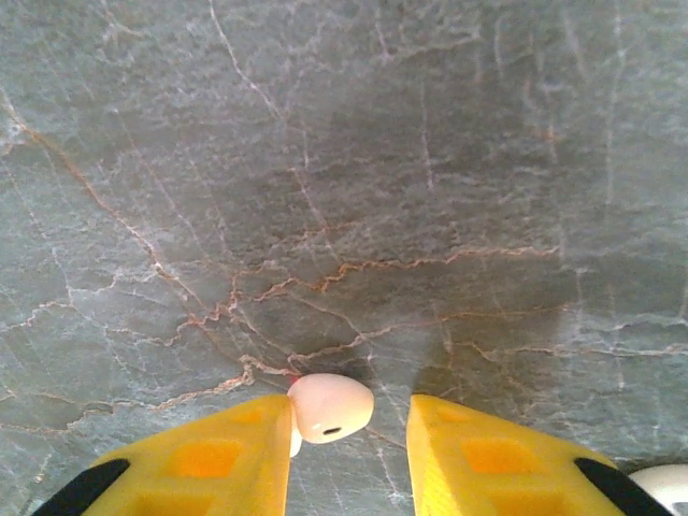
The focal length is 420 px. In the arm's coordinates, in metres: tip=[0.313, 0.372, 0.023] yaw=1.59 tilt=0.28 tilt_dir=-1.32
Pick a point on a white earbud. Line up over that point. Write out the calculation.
White earbud: at (329, 406)
Where the gripper would land: (350, 412)
Error right in the image ≈ -0.004 m
Error up in the image ≈ 0.006 m
Image right, in the arm's axes = (cos(yaw), sin(yaw)) = (cos(1.59), sin(1.59)) = (-0.019, 1.000)
Image up, in the arm's axes = (-sin(yaw), cos(yaw)) = (-1.000, -0.019)
Move = error right × image right + error up × image up = -0.004 × (-0.019, 1.000) + 0.006 × (-1.000, -0.019) = (-0.006, -0.004) m
New position = tip + move = (0.313, 0.372) + (-0.006, -0.004) = (0.307, 0.368) m
Distance to move = √((-0.006)² + (-0.004)²) = 0.007 m
Already lined up (within 0.02 m)? 0.007 < 0.02, so yes
